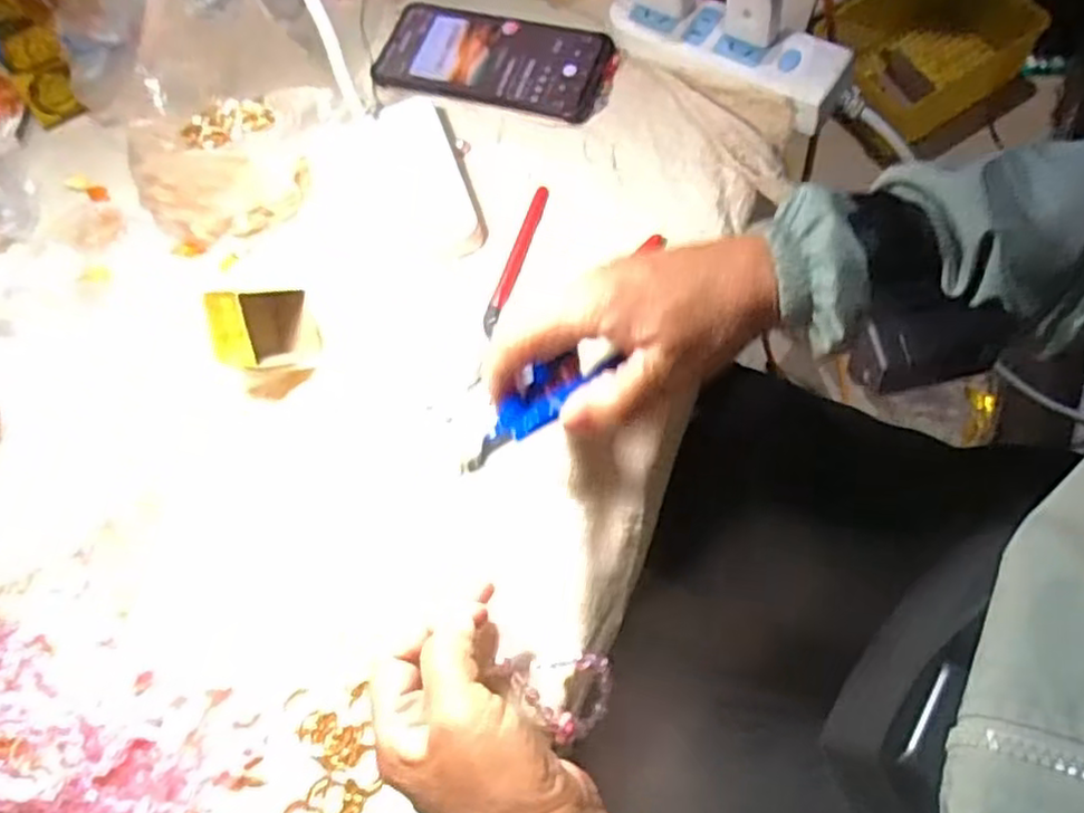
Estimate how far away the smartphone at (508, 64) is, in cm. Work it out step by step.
Edge pixels: (386, 43), (609, 82)
Actual span across the view ~ 16.1 cm
Span in pixels = sqrt((609 - 386)**2 + (82 - 43)**2) = 226 px
Focal length ~ 760 px
Distance = focal length * actual span / span in pixels = 760 * 16.1 / 226 = 54.1 cm
